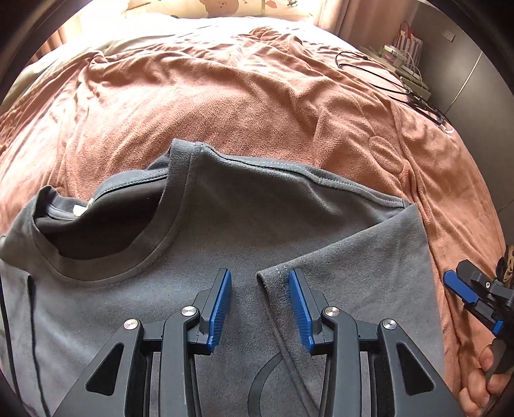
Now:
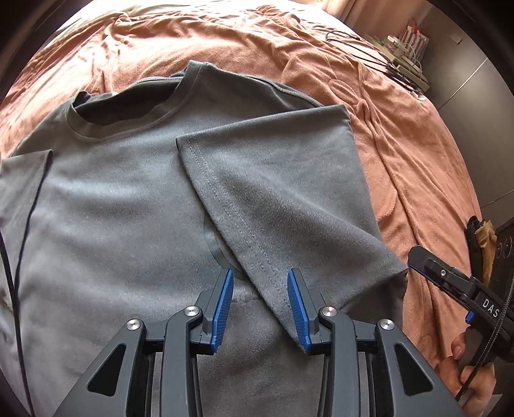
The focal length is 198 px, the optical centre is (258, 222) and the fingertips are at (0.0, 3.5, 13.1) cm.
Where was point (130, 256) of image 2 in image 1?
out of view
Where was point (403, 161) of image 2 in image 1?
[448, 237]
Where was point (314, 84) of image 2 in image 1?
[356, 156]
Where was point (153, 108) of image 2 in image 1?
[134, 240]
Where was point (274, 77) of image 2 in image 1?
[302, 150]
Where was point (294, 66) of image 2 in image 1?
[327, 128]
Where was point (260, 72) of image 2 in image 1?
[282, 143]
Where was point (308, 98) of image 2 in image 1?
[356, 189]
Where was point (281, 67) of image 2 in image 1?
[309, 131]
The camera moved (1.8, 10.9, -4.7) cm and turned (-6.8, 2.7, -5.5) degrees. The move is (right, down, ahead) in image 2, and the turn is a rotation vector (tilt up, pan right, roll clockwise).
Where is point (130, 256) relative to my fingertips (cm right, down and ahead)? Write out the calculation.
Match in image 1: out of view, so can't triangulate
Depth by eye: about 12.3 cm
Right of the camera: about -9.4 cm
Down from the camera: about 2.5 cm
From the fingertips = (right, down, depth) - fingertips = (-9.4, 2.5, 12.3) - (0.0, 3.5, 13.1) = (-9.4, -1.0, -0.8) cm
Would closing now pinch that exact spot? no
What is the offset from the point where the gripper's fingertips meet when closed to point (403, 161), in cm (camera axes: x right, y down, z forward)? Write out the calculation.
Match in image 1: (448, 237)
Lens distortion: too large to triangulate
Depth by eye: about 21.6 cm
Right of the camera: about 20.7 cm
Down from the camera: about -8.7 cm
From the fingertips = (right, down, depth) - fingertips = (20.7, -8.7, 21.6) - (0.0, 3.5, 13.1) = (20.7, -12.2, 8.5) cm
Would closing now pinch that exact spot? no
